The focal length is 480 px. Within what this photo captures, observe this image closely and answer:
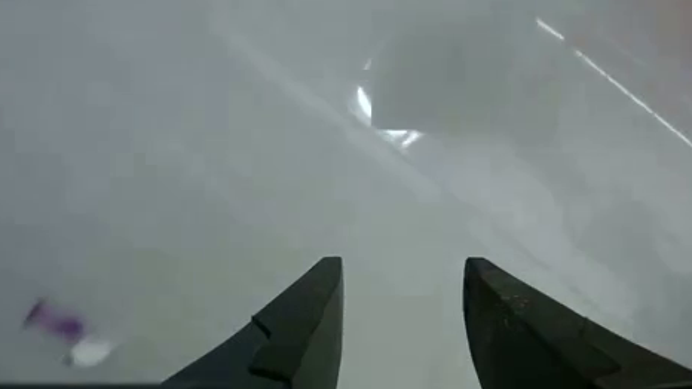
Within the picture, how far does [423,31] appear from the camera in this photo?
243 mm

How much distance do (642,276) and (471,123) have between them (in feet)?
0.414

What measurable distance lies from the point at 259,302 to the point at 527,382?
0.255 m

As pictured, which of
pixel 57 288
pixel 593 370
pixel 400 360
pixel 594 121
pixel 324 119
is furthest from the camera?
pixel 57 288

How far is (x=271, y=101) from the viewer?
0.890 ft

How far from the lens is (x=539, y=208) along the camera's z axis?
0.837 feet

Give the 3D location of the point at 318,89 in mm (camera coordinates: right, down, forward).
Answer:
(-15, -57, 263)

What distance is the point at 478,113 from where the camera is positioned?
248 millimetres

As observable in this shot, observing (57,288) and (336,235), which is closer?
(336,235)

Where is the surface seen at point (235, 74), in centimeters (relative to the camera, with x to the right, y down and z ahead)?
(-6.1, -6.6, 27.2)

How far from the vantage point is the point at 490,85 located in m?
0.243

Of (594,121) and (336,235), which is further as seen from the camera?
(336,235)

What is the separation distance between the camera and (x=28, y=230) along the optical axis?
337mm

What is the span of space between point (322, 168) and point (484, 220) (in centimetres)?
9.5

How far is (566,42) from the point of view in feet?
0.753

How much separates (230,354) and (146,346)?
316 millimetres

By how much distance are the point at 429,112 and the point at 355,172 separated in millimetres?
53

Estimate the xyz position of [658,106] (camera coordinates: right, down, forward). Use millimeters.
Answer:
(153, -43, 228)

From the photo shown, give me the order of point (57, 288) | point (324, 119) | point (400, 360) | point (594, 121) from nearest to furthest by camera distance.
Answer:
point (594, 121), point (324, 119), point (400, 360), point (57, 288)

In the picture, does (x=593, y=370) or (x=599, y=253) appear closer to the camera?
(x=593, y=370)

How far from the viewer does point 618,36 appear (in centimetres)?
22.4

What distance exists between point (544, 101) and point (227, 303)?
226 mm

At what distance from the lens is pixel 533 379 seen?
2.83 inches
